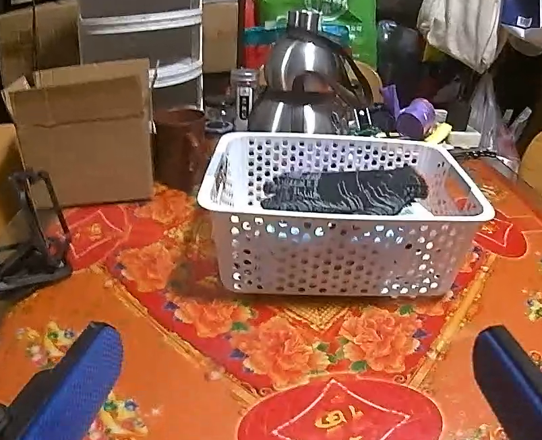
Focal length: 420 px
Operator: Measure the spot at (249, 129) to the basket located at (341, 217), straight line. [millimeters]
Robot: approx. 337 millimeters
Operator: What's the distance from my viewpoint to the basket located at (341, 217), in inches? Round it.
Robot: approx. 15 inches
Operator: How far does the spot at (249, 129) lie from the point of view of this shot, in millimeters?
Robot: approx. 665 millimeters
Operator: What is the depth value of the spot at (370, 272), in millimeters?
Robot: approx. 420 millimeters
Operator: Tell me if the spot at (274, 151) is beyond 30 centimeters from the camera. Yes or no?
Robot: yes
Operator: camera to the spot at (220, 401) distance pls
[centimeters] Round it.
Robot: approx. 34 centimeters
